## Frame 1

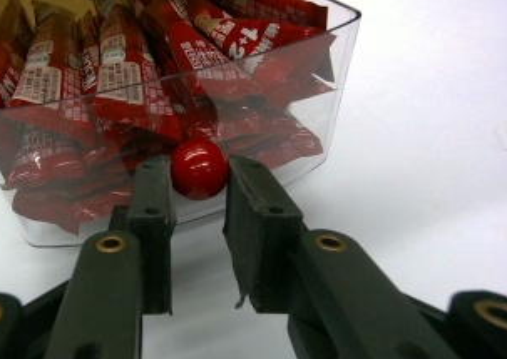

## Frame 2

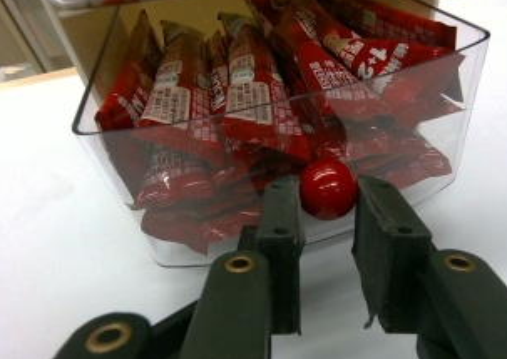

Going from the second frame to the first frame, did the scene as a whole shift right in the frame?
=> no
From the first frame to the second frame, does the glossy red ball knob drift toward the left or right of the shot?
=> right
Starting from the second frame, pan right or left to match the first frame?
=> right
